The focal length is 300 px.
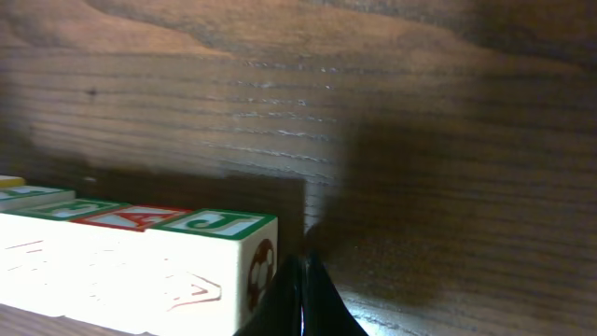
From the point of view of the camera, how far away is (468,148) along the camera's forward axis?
8.7 cm

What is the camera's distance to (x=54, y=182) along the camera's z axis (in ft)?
0.43

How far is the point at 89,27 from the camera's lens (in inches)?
4.73

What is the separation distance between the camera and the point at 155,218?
96mm

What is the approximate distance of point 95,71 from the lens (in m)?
0.12

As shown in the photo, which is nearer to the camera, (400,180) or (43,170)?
(400,180)

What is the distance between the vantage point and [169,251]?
0.08 metres

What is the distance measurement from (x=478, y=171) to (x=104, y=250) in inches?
4.33

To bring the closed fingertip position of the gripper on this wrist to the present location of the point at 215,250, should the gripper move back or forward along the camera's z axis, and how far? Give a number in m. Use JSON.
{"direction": "back", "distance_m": 0.017}

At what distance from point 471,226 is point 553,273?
0.079 ft

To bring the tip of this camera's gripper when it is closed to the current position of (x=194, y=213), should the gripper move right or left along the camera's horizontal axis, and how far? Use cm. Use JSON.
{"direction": "left", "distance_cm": 3.5}

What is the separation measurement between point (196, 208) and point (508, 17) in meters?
0.12

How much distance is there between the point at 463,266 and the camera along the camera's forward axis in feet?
0.29

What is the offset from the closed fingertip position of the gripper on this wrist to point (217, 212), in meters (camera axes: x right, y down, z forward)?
(-0.027, -0.019, 0.010)

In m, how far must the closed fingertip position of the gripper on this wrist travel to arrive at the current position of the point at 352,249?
0.02

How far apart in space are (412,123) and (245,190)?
0.193ft

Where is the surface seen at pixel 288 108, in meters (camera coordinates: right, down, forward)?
(-0.002, -0.019, 0.100)

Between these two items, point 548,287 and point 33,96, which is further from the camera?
point 33,96

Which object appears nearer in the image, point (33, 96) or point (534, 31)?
point (534, 31)

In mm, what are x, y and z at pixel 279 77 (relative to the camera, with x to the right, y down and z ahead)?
(-5, -30, 100)

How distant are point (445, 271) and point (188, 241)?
7.5 centimetres

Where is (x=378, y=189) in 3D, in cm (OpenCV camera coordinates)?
(2.6, 0.7, 9.4)

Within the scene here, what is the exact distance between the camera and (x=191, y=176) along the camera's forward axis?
112mm

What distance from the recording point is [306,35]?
0.10m
